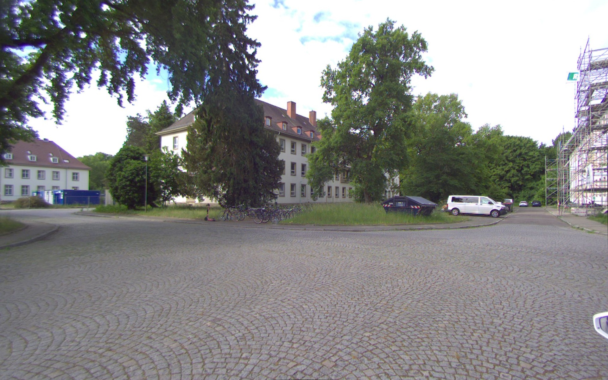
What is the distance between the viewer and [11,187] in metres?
73.8

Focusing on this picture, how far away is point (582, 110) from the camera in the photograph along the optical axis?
32.2 m

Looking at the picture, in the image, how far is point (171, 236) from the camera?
11.6 m

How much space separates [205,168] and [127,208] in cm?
962

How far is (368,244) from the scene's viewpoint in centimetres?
944

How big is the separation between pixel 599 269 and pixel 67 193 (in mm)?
70966

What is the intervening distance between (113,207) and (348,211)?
2701 centimetres

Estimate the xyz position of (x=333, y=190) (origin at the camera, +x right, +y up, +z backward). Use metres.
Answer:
(5.60, 0.29, -64.50)

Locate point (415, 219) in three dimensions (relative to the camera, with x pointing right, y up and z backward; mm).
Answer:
(6784, -1641, -19301)

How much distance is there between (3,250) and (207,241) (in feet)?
19.0

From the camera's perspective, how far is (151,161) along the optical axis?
106 feet

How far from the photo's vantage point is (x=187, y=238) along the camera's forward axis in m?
11.0

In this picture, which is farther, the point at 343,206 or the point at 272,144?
the point at 272,144

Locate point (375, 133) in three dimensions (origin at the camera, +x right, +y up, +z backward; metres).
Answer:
(8.23, 6.74, -37.28)

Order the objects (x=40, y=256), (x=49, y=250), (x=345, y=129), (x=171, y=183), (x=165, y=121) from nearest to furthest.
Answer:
(x=40, y=256)
(x=49, y=250)
(x=171, y=183)
(x=345, y=129)
(x=165, y=121)

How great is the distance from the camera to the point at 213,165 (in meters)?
30.1

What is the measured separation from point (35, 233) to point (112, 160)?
2162 cm

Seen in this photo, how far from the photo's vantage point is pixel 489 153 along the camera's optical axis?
54.2 meters

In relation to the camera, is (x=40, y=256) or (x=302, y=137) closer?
(x=40, y=256)

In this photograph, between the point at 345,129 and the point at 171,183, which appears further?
the point at 345,129

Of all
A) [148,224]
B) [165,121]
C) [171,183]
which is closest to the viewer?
[148,224]

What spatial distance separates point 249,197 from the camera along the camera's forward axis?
94.9 ft

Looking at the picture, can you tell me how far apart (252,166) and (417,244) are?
2236cm
